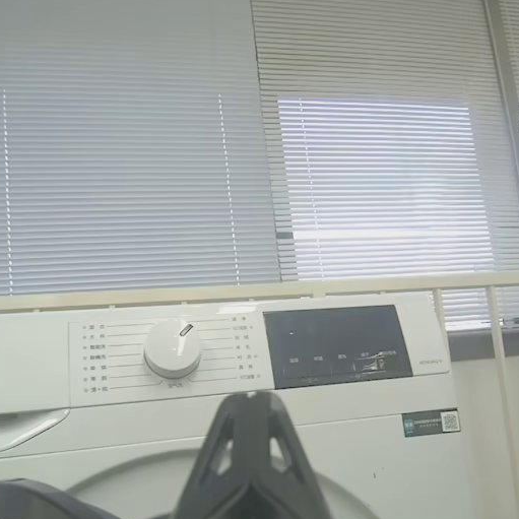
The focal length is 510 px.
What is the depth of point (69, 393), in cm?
44.7
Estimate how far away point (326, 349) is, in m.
0.512
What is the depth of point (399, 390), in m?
0.515
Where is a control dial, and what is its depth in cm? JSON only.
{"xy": [173, 350], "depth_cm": 46.9}
